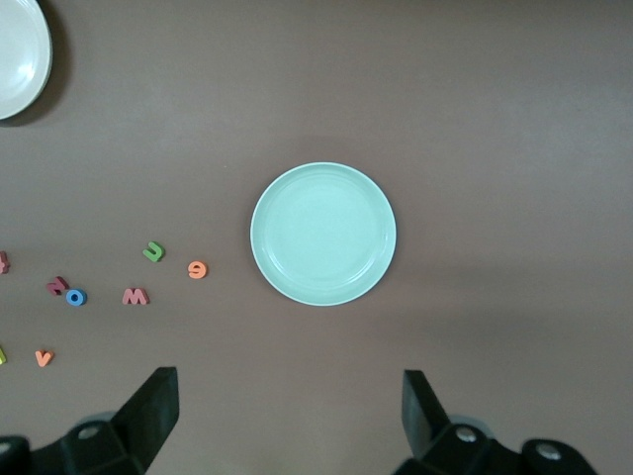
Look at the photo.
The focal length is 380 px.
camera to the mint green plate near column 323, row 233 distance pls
543 millimetres
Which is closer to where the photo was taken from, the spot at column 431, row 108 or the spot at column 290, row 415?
The spot at column 431, row 108
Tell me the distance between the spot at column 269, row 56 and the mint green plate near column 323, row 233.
248 millimetres
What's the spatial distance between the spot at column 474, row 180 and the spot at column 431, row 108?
116 millimetres
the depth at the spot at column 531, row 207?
537 millimetres
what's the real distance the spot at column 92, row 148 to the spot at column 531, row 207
624 millimetres
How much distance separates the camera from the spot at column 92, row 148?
534 millimetres
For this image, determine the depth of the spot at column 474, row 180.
532 millimetres
